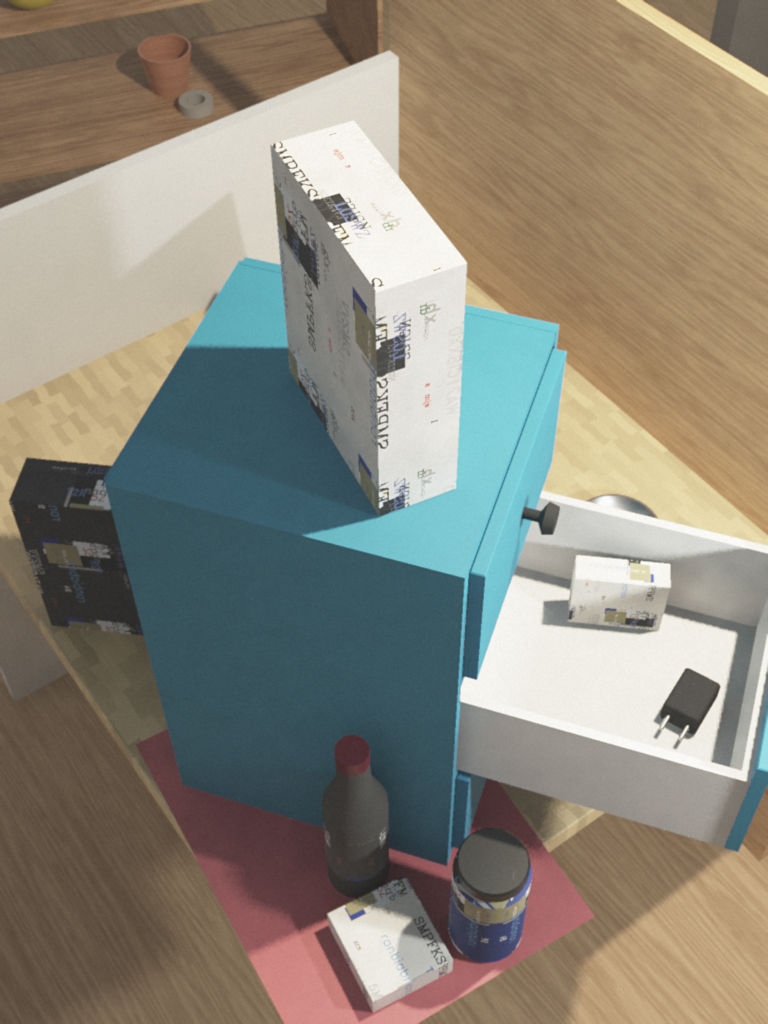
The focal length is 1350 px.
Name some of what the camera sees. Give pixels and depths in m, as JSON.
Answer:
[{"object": "jar", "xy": [489, 894], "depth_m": 1.143}, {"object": "bottle", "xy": [355, 822], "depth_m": 1.183}]

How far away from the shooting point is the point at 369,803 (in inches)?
46.39

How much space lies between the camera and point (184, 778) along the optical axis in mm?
1362

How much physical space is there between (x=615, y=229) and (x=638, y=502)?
31.7 centimetres

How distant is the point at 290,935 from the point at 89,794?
0.842 metres

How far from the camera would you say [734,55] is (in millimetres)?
2098

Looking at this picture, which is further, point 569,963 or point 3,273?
point 569,963

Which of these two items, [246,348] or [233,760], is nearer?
[246,348]

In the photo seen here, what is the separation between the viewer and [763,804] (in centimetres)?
187.1

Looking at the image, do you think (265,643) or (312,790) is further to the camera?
(312,790)

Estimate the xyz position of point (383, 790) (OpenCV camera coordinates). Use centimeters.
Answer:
(0.0, 24.9, 120.6)

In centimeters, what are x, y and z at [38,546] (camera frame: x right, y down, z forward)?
(-35.6, 3.6, 138.9)

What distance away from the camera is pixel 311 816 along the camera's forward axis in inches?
52.42

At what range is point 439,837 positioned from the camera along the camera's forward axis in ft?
4.181

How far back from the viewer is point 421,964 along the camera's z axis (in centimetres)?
122.5

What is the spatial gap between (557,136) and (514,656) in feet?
2.097

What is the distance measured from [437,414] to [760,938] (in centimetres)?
125.6

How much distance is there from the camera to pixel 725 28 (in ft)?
6.780
